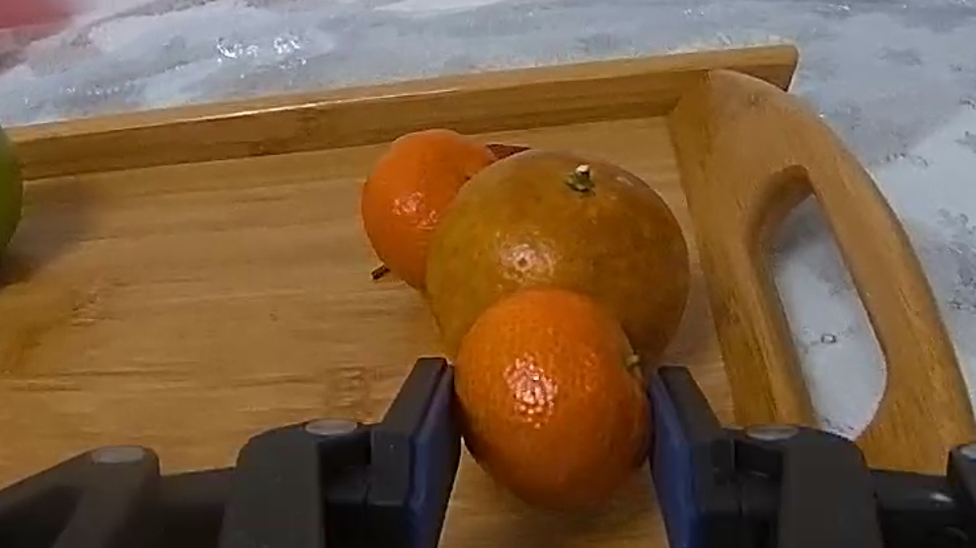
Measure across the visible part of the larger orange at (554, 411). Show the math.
True size ≈ 3.2 cm
Opposite edges: (523, 291), (579, 507)
Apparent size = √((579 − 523)² + (507 − 291)²) = 223 px
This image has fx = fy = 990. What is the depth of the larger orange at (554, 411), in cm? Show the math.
Depth = focal length × true size / apparent size = 990 × 3.2 / 223 = 14.2 cm
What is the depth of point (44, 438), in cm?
20.4
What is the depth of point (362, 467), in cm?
10.1
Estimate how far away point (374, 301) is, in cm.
24.2
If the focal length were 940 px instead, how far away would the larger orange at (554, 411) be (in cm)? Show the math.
Depth = focal length × true size / apparent size = 940 × 3.2 / 223 = 13.5 cm
